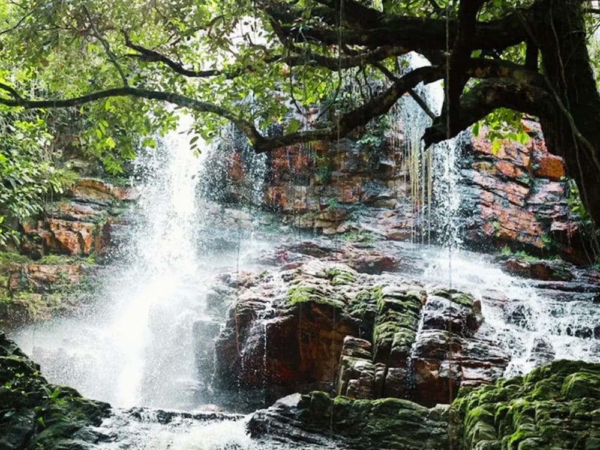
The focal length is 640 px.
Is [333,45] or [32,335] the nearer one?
[333,45]

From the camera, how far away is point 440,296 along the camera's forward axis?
35.5ft

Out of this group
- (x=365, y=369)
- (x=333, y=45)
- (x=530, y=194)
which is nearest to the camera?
(x=333, y=45)

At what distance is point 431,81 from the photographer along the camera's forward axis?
5.40 meters

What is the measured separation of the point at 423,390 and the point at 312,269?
396 centimetres

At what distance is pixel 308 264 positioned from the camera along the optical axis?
12.8 meters

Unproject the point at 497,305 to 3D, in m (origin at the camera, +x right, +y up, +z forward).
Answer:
(3.95, -1.62, 12.80)

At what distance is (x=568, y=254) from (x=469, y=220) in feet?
8.58

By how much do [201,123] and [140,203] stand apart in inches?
421

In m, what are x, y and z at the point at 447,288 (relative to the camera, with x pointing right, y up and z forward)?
(2.65, -1.15, 11.47)

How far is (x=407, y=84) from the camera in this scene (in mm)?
5367

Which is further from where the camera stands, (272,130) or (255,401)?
(272,130)

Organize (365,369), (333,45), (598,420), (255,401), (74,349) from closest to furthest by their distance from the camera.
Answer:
(598,420)
(333,45)
(365,369)
(255,401)
(74,349)

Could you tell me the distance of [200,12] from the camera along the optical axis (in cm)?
673

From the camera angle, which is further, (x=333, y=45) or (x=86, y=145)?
(x=86, y=145)

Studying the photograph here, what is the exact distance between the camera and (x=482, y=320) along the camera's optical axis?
10.8m

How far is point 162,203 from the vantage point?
61.7 feet

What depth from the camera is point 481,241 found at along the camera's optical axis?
1684 cm

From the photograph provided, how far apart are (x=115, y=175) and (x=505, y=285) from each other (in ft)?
34.7

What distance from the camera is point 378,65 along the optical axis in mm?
6427

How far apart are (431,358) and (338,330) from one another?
6.35ft

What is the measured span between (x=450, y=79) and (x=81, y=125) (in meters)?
13.7

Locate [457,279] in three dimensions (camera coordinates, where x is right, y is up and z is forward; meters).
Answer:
(3.64, -1.27, 14.76)
